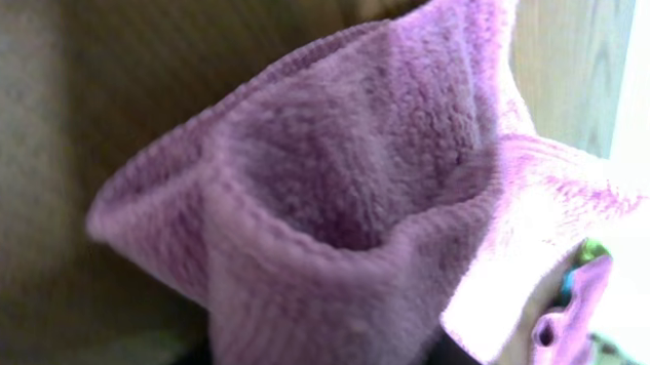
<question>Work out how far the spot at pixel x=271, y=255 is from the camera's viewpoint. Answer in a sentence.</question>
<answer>It's roughly 6.0 centimeters from the lens.</answer>
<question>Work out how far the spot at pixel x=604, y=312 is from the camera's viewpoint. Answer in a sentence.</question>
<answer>It's roughly 91.5 centimeters from the lens.</answer>
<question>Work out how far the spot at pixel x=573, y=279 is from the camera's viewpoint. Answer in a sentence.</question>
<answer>It's roughly 48.0 centimeters from the lens.</answer>
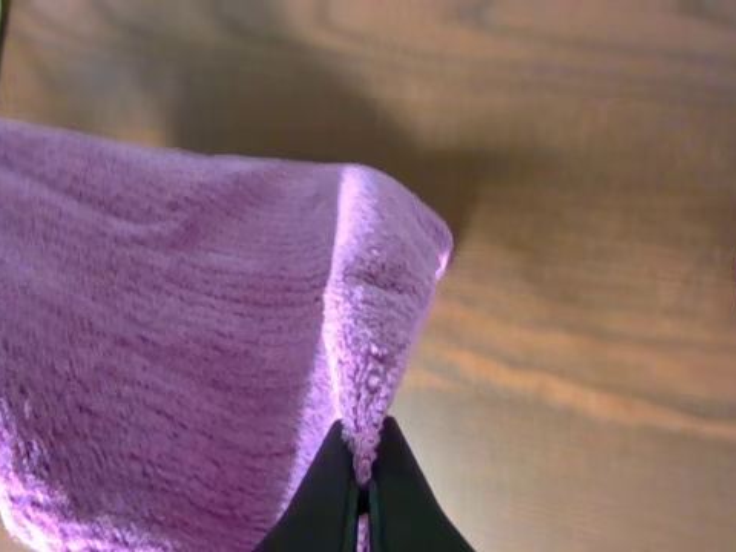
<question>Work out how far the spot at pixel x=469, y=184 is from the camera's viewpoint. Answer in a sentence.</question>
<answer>It's roughly 31.1 centimeters from the lens.</answer>
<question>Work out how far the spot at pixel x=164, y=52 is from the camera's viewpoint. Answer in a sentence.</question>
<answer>It's roughly 38.0 centimeters from the lens.</answer>
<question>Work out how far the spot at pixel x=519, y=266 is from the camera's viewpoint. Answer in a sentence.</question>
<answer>It's roughly 29.8 centimeters from the lens.</answer>
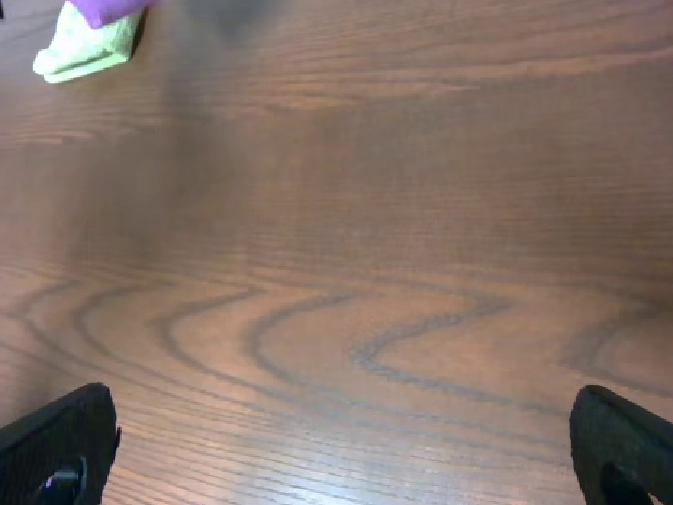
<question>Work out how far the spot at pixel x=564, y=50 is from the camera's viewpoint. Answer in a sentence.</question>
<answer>It's roughly 36.3 centimeters from the lens.</answer>
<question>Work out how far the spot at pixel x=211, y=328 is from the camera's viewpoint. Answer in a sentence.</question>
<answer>It's roughly 39.5 centimeters from the lens.</answer>
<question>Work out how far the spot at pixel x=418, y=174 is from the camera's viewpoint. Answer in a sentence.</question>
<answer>It's roughly 37.2 centimeters from the lens.</answer>
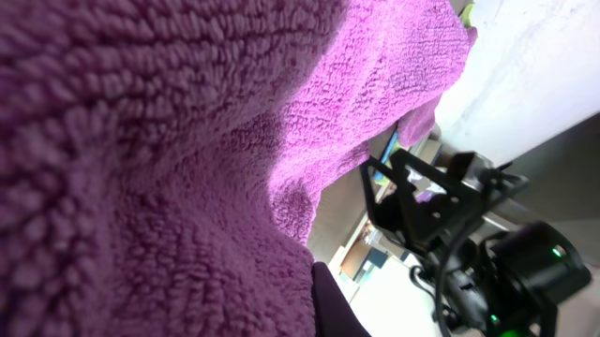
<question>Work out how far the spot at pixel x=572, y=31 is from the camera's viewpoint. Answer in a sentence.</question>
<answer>It's roughly 57.1 centimeters from the lens.</answer>
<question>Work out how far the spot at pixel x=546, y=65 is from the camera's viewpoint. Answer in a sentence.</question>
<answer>It's roughly 67.1 centimeters from the lens.</answer>
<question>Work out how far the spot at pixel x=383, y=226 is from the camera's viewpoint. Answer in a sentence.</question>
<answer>It's roughly 31.6 centimeters from the lens.</answer>
